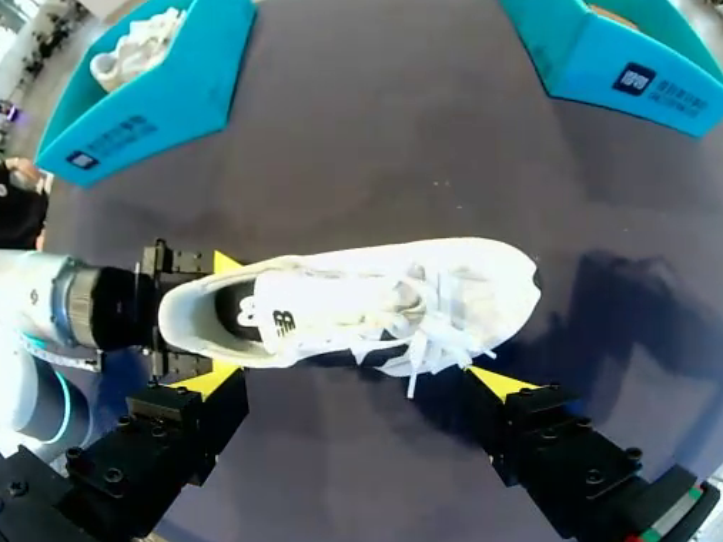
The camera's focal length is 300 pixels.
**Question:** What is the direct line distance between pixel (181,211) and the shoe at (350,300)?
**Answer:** Approx. 27.5 centimeters

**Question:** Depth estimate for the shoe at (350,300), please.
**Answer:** Approx. 17.5 centimeters

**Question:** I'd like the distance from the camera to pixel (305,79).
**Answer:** Approx. 31.8 centimeters

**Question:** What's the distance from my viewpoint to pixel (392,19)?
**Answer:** Approx. 31.4 centimeters

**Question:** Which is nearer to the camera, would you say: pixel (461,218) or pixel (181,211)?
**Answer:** Pixel (461,218)

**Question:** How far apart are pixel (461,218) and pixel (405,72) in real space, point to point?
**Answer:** Approx. 19.4 centimeters

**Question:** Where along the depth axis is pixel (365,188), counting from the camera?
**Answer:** Approx. 28.6 centimeters

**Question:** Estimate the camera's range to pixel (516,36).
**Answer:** Approx. 28.3 centimeters

